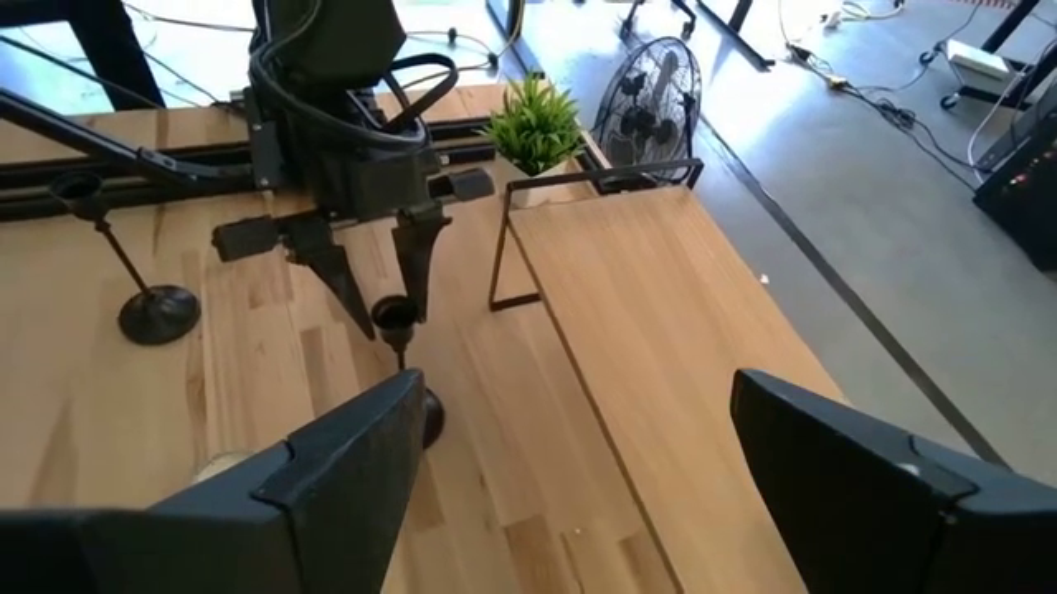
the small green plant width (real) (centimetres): 10.7
